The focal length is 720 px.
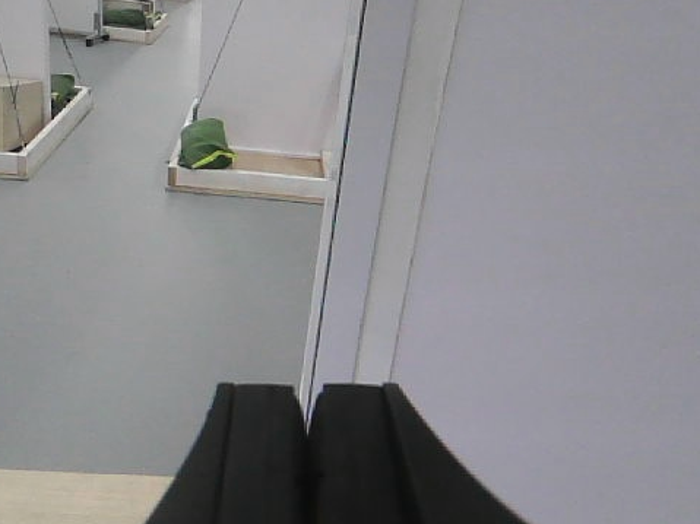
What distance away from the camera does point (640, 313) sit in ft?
1.951

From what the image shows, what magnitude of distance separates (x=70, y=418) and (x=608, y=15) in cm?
175.3

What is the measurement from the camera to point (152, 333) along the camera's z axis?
2.302m

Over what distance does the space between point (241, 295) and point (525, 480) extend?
203.5 cm

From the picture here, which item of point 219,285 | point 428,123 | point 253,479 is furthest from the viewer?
point 219,285

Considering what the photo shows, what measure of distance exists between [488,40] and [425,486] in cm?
45.1

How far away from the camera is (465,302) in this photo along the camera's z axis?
57.5cm

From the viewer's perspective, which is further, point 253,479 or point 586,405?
point 586,405

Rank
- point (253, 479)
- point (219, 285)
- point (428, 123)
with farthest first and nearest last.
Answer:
point (219, 285) → point (428, 123) → point (253, 479)

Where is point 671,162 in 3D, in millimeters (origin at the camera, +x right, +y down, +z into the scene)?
(233, -73, 544)

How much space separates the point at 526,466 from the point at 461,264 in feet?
0.676

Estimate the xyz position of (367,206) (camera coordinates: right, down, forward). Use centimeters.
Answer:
(1.3, -4.1, 53.0)

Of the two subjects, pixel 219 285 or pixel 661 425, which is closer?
pixel 661 425

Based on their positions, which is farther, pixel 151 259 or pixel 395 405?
pixel 151 259

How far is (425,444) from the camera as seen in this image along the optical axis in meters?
0.095

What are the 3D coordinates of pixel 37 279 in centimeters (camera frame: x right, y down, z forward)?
(-109.8, 6.2, 250.6)

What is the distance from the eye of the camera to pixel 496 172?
0.533m

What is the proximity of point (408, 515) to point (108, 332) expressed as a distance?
7.633ft

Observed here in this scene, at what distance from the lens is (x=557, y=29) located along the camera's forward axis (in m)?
0.495

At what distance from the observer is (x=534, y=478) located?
65.2cm

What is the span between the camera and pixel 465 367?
599 mm

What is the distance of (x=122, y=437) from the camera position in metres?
1.845
